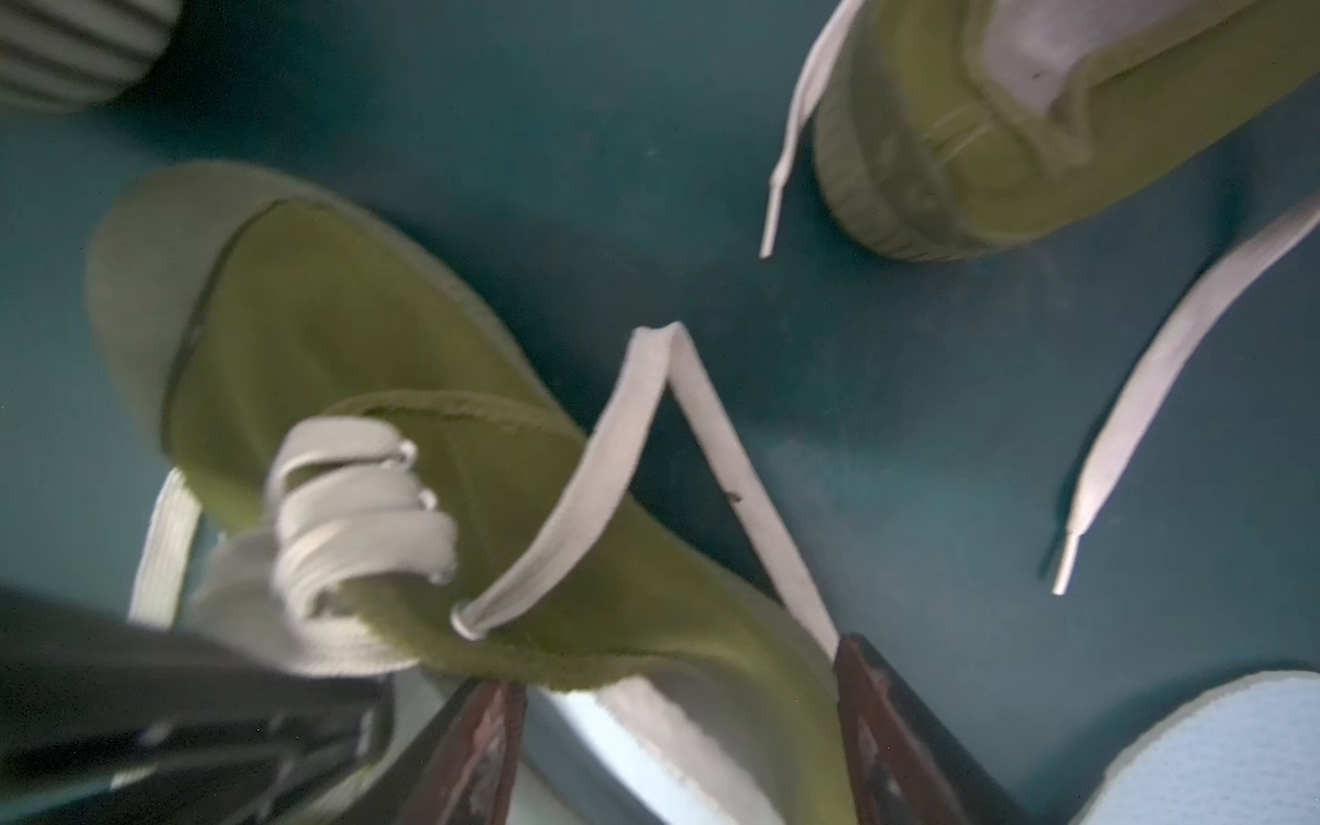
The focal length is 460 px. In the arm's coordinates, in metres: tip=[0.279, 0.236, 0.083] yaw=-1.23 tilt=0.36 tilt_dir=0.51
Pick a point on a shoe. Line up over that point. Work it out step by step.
Shoe: at (1107, 107)
Spot straight below the gripper: (682, 527)
Offset right in the image: about 0.091 m
Offset up in the image: about 0.110 m
Image right, in the arm's axes = (cos(yaw), sin(yaw)) = (cos(-1.23), sin(-1.23)) = (0.334, -0.942)
Image up, in the arm's axes = (-sin(yaw), cos(yaw)) = (0.942, 0.334)
Move = offset right * image right + offset up * image up = 0.091 * (0.334, -0.942) + 0.110 * (0.942, 0.334) = (0.134, -0.049) m
Target = tip + move = (0.279, 0.236) + (0.134, -0.049) = (0.413, 0.187) m
Length of the move = sqrt(0.134^2 + (-0.049)^2) = 0.143 m
Lined up to begin with (within 0.02 m)? 0.143 >= 0.02, so no
